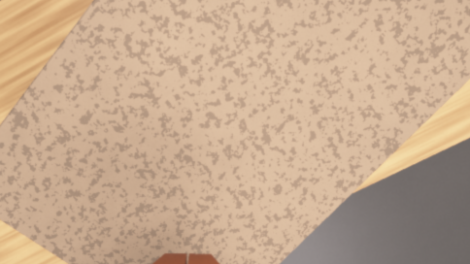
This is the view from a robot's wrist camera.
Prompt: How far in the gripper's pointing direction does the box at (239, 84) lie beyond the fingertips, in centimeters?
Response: 7.2 centimeters.

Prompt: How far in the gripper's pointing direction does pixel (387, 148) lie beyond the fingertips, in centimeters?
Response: 7.6 centimeters.

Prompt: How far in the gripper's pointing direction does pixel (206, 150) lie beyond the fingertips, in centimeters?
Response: 7.2 centimeters.

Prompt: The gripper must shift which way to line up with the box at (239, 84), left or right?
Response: For the box at (239, 84), it's right.

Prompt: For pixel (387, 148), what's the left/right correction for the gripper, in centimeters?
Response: Estimate: 10.1 centimeters to the right.

